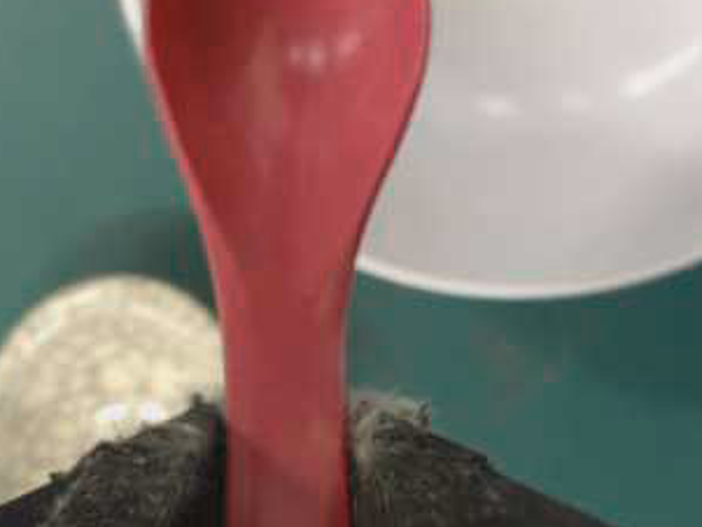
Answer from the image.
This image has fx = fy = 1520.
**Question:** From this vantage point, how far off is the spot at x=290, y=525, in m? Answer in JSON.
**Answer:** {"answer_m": 0.146}

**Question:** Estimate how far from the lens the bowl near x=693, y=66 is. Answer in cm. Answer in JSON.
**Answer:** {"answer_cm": 30.9}

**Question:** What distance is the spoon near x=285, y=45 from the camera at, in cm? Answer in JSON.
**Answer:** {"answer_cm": 16.9}

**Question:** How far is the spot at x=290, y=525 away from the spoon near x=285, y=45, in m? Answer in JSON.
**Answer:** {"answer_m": 0.055}

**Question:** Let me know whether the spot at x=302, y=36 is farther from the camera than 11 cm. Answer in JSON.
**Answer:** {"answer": true}

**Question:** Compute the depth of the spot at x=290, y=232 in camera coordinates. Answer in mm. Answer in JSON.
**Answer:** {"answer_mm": 162}

